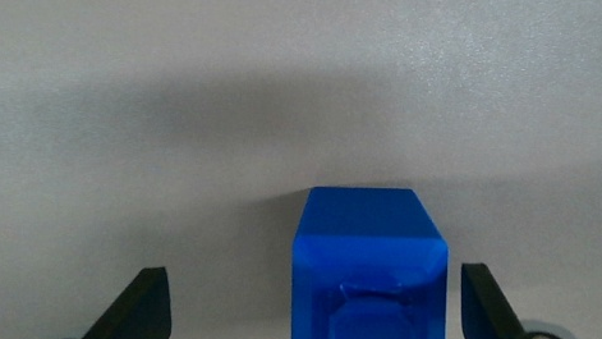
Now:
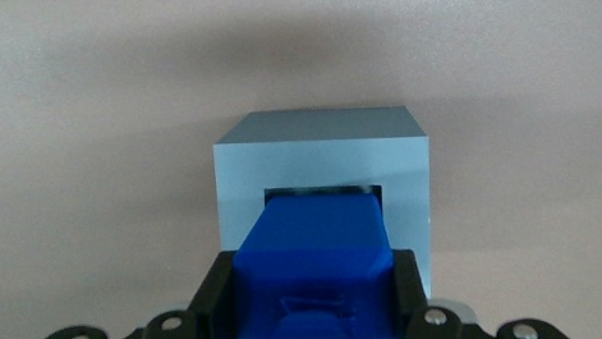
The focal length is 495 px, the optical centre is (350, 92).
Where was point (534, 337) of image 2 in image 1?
on the gripper
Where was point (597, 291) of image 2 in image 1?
out of view
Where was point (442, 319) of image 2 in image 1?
on the gripper
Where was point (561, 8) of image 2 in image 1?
out of view
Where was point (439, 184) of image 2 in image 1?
out of view
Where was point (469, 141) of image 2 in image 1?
out of view
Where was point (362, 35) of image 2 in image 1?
out of view
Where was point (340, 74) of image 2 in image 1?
out of view
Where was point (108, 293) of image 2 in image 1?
out of view
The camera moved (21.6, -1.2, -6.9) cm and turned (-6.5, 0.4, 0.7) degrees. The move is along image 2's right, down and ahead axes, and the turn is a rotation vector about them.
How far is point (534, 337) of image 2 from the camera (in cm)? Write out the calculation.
In image 1: it moves with the camera, so can't triangulate
Estimated depth ~ 9.6 cm
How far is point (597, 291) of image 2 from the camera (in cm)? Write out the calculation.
In image 1: out of view, so can't triangulate
Estimated depth ~ 30.2 cm
